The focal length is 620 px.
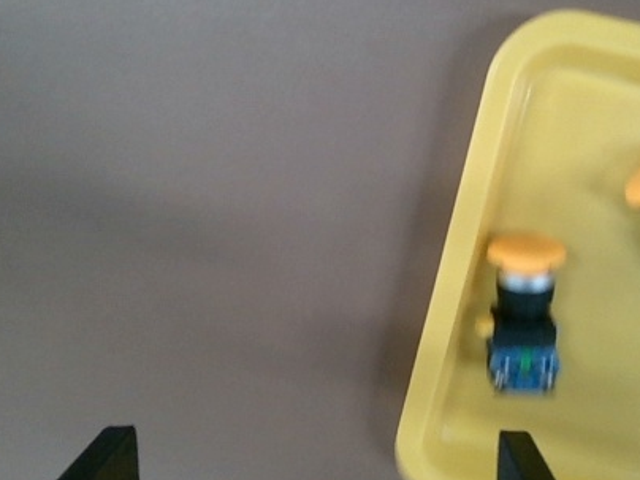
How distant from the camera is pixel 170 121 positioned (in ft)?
1.100

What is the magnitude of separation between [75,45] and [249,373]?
206mm

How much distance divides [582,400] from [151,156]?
0.276 metres

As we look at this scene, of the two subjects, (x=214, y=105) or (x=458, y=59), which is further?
(x=214, y=105)

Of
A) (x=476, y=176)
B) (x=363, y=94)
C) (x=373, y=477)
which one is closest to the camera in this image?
(x=476, y=176)

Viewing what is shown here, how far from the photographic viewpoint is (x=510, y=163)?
310mm

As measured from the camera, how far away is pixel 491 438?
0.353 metres

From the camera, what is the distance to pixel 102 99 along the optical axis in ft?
1.109

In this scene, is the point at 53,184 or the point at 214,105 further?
the point at 53,184

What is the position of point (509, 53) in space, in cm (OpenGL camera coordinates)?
(8.7, 8.6, -27.2)

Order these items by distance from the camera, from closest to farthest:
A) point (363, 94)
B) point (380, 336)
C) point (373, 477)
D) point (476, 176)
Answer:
point (476, 176)
point (363, 94)
point (380, 336)
point (373, 477)

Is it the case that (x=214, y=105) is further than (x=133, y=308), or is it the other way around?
(x=133, y=308)

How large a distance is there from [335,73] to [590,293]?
18.0cm

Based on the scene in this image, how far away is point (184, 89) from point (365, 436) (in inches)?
8.78

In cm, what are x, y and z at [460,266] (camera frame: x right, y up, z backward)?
(7.0, -1.3, -30.1)

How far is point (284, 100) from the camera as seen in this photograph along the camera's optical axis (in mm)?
323

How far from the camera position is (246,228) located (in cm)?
34.4

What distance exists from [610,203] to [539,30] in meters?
0.101

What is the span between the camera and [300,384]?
36.3 cm

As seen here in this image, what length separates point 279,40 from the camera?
315 mm

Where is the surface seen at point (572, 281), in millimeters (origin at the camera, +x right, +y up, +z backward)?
(136, -22, -322)

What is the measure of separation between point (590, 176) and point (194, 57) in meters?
0.216

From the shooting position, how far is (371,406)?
360 millimetres
